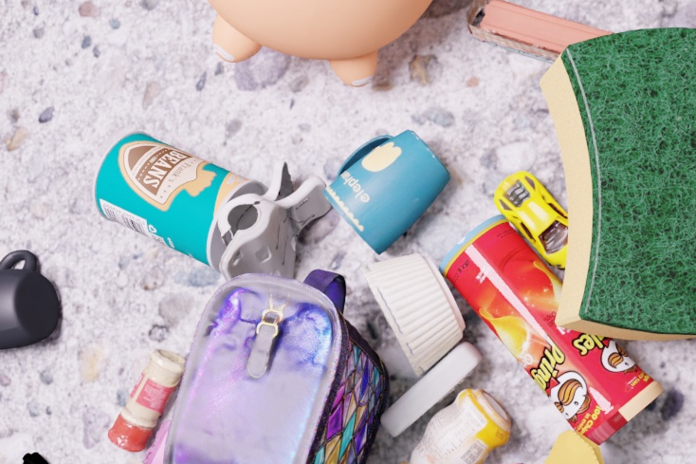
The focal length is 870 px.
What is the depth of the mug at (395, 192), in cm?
84.5
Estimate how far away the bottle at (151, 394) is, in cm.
91.4
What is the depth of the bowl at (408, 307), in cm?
81.2
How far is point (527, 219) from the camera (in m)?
0.806
